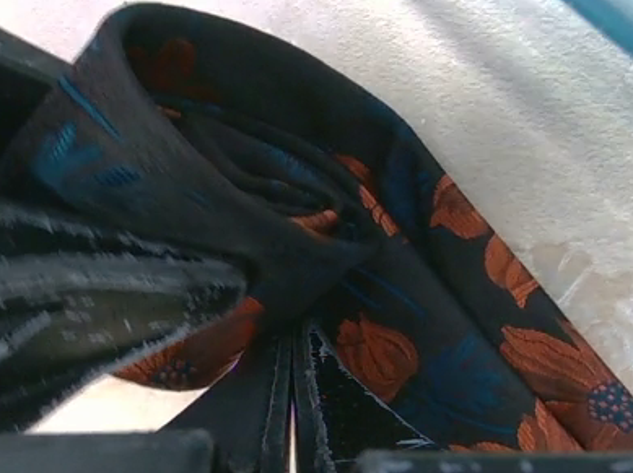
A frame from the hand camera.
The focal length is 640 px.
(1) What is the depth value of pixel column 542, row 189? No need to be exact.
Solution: 5 inches
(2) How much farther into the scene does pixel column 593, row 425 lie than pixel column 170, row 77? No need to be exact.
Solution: 1 inch
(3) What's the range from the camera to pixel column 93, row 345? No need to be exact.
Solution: 4 inches
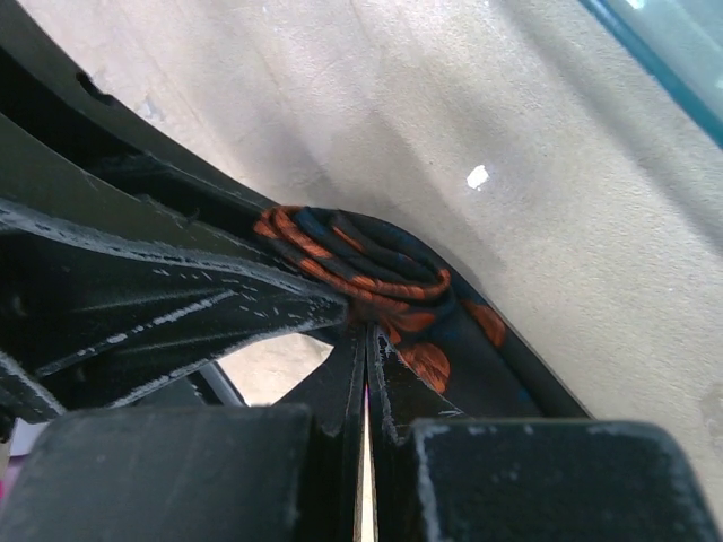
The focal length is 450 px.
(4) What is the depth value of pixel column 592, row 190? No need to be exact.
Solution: 5 inches
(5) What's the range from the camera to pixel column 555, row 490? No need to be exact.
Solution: 1 inch
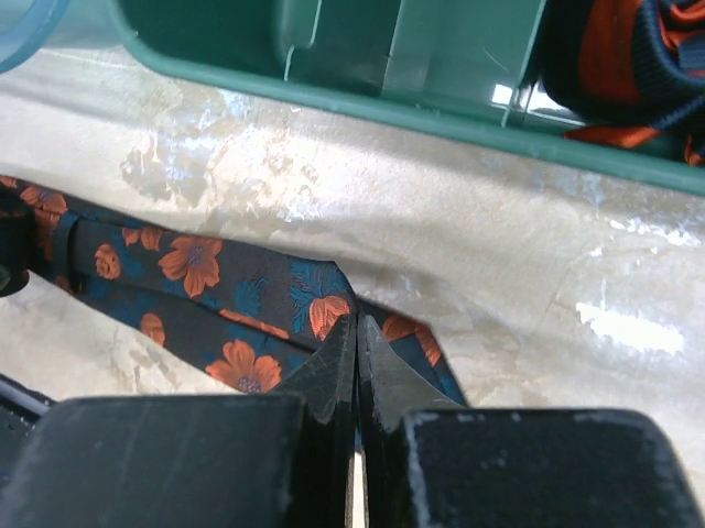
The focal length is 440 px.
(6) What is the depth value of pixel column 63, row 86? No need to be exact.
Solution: 10 inches
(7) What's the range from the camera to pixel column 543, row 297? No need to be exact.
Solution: 7 inches
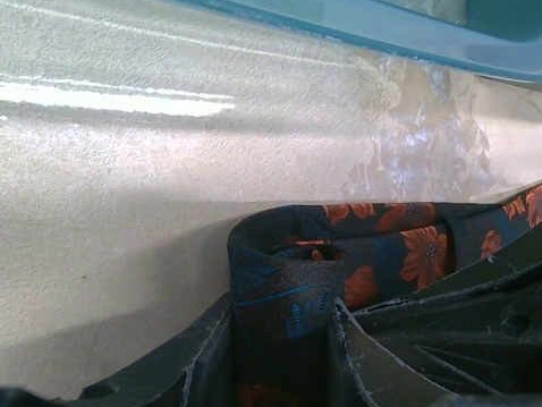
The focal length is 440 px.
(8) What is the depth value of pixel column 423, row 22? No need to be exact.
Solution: 4 inches
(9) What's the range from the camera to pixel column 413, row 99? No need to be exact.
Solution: 9 inches
